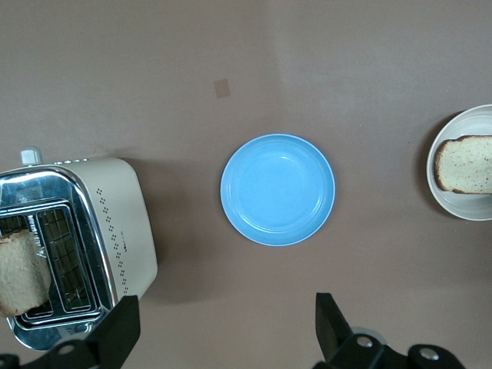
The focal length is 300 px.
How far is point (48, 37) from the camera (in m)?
0.507
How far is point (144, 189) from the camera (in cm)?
54.6
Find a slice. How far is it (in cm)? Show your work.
Position in the image: (463, 159)
Edges: (462, 136), (462, 193)
Size in the image = 193 - 136 = 57 px
Real size ≈ 9.8 cm
Distance from the camera = focal length × real size / size in the image = 300 × 9.8 / 57 = 51.6 cm
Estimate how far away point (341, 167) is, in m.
0.532
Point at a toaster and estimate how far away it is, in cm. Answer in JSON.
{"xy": [82, 209], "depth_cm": 36.8}
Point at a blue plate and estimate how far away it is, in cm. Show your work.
Position in the image: (277, 184)
Edges: (221, 189), (334, 189)
Size in the image = 334 - 221 = 113 px
Real size ≈ 19.8 cm
Distance from the camera = focal length × real size / size in the image = 300 × 19.8 / 113 = 52.6 cm
